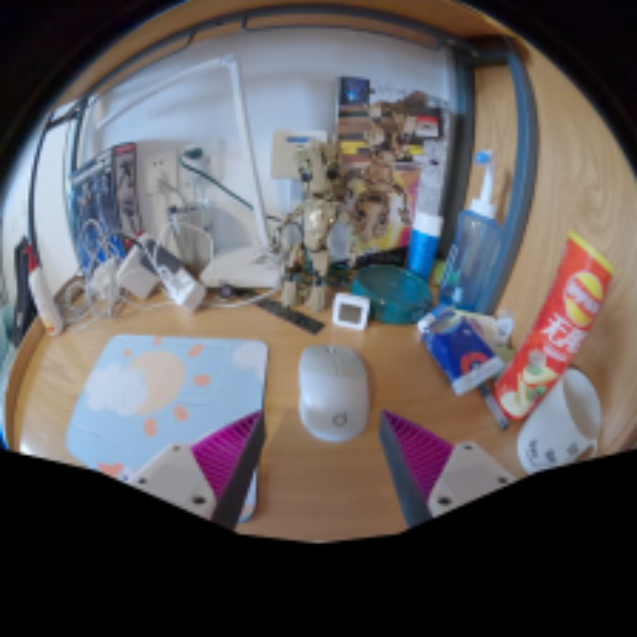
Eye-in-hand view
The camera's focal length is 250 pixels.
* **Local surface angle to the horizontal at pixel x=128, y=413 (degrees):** 1 degree
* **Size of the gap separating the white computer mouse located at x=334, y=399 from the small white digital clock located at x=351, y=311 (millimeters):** 62mm
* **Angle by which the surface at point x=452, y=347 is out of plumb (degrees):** 77 degrees
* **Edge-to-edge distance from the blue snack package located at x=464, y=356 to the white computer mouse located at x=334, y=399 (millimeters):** 99mm
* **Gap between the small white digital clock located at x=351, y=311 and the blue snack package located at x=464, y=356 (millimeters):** 74mm
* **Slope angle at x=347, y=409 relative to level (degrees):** 32 degrees
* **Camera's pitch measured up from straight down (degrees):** 52 degrees
